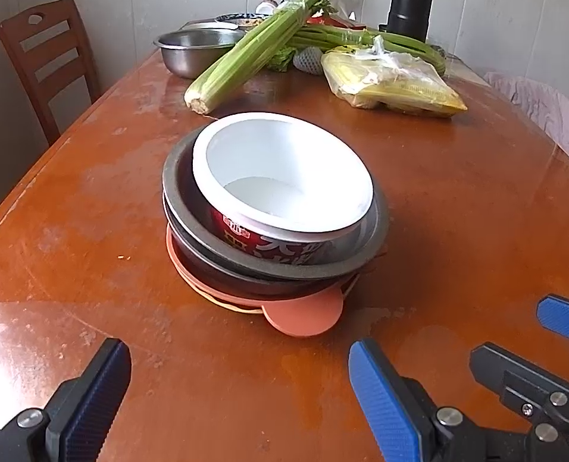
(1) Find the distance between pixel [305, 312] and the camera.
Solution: 7.8 inches.
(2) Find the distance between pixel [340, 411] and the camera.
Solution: 7.3 inches.
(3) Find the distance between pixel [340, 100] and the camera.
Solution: 20.7 inches.
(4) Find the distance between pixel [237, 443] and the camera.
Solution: 6.5 inches.
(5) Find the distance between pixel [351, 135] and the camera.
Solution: 17.2 inches.
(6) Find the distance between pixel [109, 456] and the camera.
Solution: 5.8 inches.
